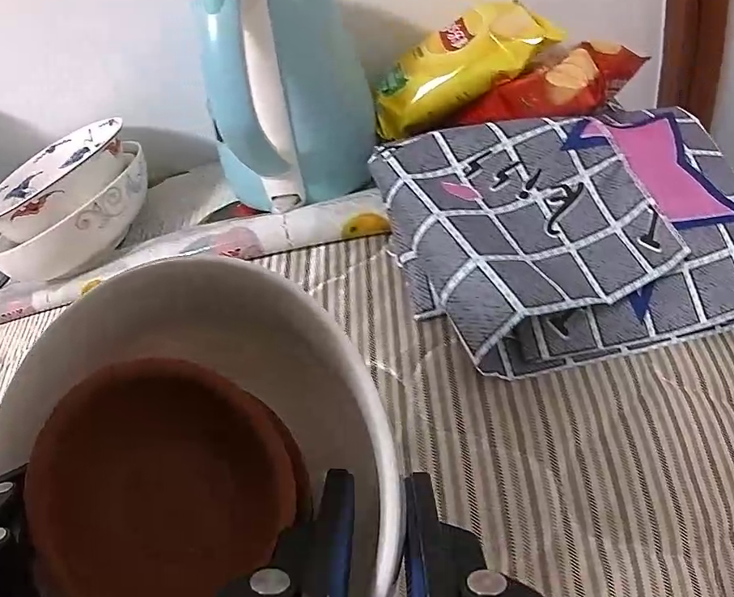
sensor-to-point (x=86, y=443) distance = 11cm
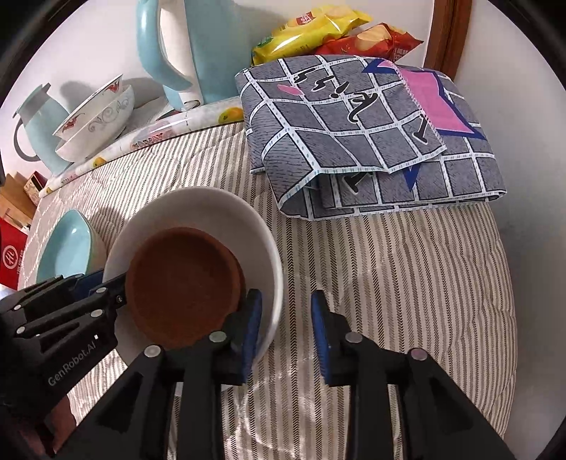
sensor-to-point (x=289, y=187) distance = 14cm
